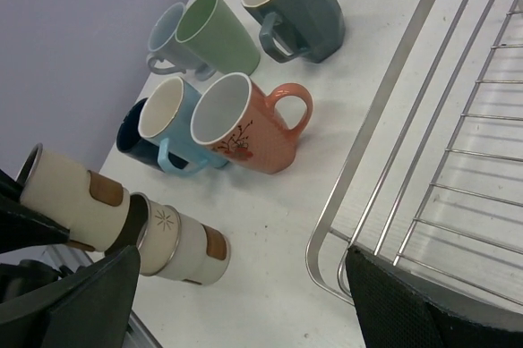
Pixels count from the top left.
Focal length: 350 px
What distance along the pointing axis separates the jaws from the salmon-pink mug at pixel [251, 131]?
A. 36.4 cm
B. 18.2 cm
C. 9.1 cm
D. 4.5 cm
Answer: B
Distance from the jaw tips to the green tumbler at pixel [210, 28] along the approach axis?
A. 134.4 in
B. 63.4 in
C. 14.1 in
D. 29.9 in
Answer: C
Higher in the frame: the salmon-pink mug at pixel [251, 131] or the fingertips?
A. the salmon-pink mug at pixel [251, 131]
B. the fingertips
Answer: A
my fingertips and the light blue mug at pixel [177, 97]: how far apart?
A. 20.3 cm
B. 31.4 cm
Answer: B
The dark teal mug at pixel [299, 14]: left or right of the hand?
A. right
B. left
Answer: A
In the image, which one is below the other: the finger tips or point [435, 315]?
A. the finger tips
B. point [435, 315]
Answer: B
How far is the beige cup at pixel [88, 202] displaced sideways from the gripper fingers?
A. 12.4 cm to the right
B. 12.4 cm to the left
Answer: B
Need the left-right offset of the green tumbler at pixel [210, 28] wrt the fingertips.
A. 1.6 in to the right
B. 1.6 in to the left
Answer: B
